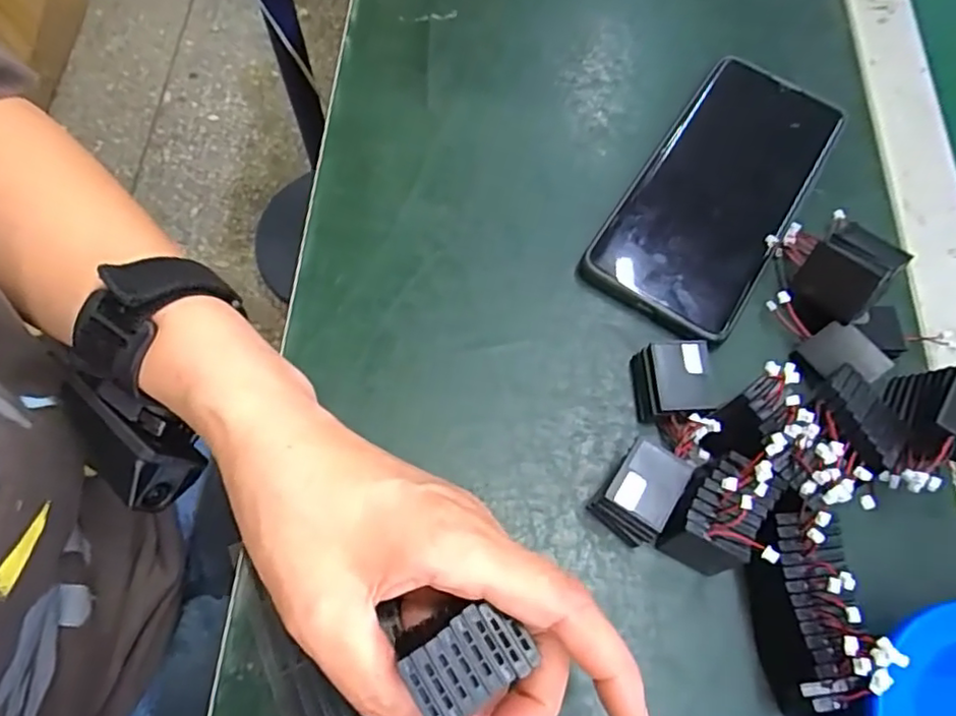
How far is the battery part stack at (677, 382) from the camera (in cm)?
28.0
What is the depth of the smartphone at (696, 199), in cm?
32.4
